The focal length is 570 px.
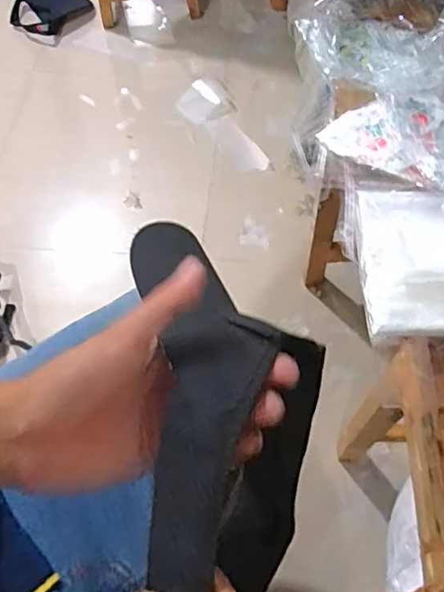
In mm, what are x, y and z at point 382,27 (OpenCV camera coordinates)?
(201, -334, 648)

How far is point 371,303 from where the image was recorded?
19.69 inches

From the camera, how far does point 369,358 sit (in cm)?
130.6

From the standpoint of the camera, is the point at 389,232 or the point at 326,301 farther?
the point at 326,301

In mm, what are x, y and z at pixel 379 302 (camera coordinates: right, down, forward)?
(137, 2, 496)

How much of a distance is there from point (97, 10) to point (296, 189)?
39.17 inches

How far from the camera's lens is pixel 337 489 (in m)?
1.23

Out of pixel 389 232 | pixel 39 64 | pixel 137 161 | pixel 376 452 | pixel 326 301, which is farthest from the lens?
pixel 39 64

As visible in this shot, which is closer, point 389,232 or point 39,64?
point 389,232

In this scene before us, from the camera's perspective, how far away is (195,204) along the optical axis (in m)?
1.56

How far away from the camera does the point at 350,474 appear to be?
1.23 m

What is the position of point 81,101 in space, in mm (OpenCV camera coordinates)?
(-437, -606, 1691)

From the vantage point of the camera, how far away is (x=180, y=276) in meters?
0.34

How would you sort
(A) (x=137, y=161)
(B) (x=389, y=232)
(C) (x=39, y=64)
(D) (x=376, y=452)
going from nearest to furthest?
(B) (x=389, y=232) < (D) (x=376, y=452) < (A) (x=137, y=161) < (C) (x=39, y=64)

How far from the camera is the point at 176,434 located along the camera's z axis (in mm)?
325

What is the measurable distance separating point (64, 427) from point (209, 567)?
0.330ft

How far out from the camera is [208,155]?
154.6 centimetres

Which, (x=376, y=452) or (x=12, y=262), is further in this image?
(x=12, y=262)

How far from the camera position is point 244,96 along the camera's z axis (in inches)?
62.43

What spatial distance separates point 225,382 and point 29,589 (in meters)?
0.23

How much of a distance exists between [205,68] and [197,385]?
1532 millimetres

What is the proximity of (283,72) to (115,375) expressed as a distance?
4.709 feet

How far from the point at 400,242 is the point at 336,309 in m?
0.85
